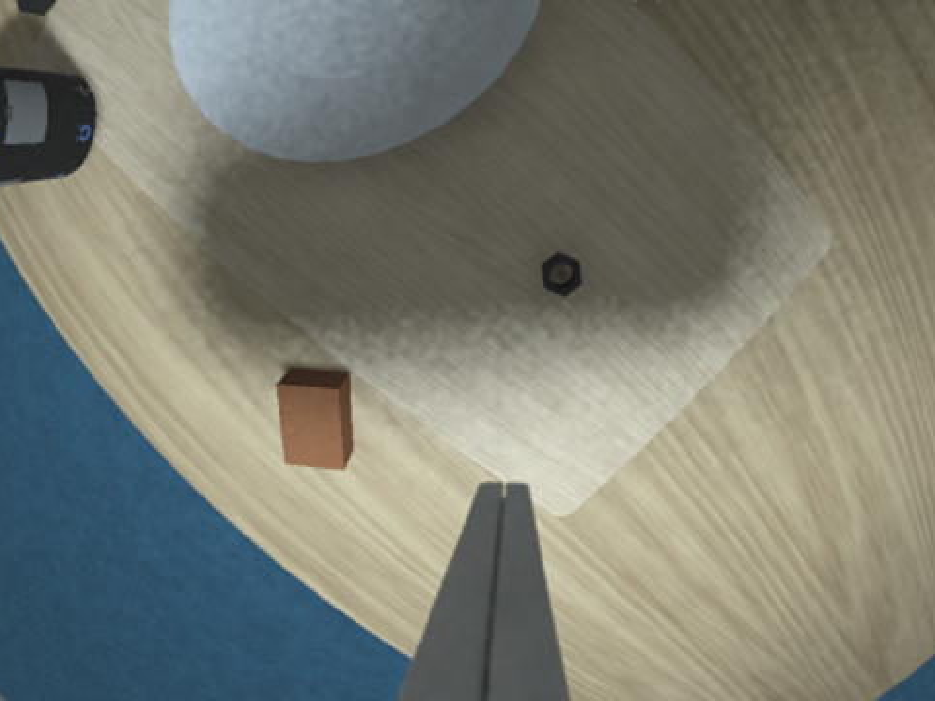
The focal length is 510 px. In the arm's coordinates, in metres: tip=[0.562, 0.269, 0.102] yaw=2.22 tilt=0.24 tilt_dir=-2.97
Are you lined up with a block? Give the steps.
Block: at (316, 417)
Going straight down, the gripper lands at: (495, 311)
Offset right in the picture ≈ -0.100 m
Offset up in the picture ≈ -0.048 m
Picture right, in the arm's axes = (cos(yaw), sin(yaw)) = (cos(2.22), sin(2.22)) = (-0.605, 0.797)
Picture up, in the arm's axes = (-sin(yaw), cos(yaw)) = (-0.797, -0.605)
Move = offset right × picture right + offset up × picture up = -0.100 × (-0.605, 0.797) + (-0.048) × (-0.797, -0.605) = (0.099, -0.051) m
New position = tip + move = (0.562, 0.269) + (0.099, -0.051) = (0.661, 0.218) m
Distance to move = √(0.099² + (-0.051)²) = 0.111 m
Lined up (within 0.02 m)? 0.111 ≥ 0.02, so no
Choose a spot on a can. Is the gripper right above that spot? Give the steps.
Can: at (28, 139)
Going straight down, the gripper lands at: (495, 311)
Offset right in the picture ≈ -0.244 m
Offset up in the picture ≈ 0.124 m
Picture right, in the arm's axes = (cos(yaw), sin(yaw)) = (cos(2.22), sin(2.22)) = (-0.605, 0.797)
Picture up, in the arm's axes = (-sin(yaw), cos(yaw)) = (-0.797, -0.605)
Move = offset right × picture right + offset up × picture up = -0.244 × (-0.605, 0.797) + 0.124 × (-0.797, -0.605) = (0.049, -0.269) m
New position = tip + move = (0.562, 0.269) + (0.049, -0.269) = (0.611, 0.000) m
Distance to move = √(0.049² + (-0.269)²) = 0.273 m
Lined up (within 0.02 m)? 0.273 ≥ 0.02, so no
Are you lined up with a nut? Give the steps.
Nut: at (569, 283)
Going straight down, the gripper lands at: (495, 311)
Offset right in the picture ≈ 0.039 m
Offset up in the picture ≈ 0.015 m
Picture right, in the arm's axes = (cos(yaw), sin(yaw)) = (cos(2.22), sin(2.22)) = (-0.605, 0.797)
Picture up, in the arm's axes = (-sin(yaw), cos(yaw)) = (-0.797, -0.605)
Move = offset right × picture right + offset up × picture up = 0.039 × (-0.605, 0.797) + 0.015 × (-0.797, -0.605) = (-0.036, 0.022) m
New position = tip + move = (0.562, 0.269) + (-0.036, 0.022) = (0.526, 0.291) m
Distance to move = √((-0.036)² + 0.022²) = 0.042 m
Lined up (within 0.02 m)? 0.042 ≥ 0.02, so no
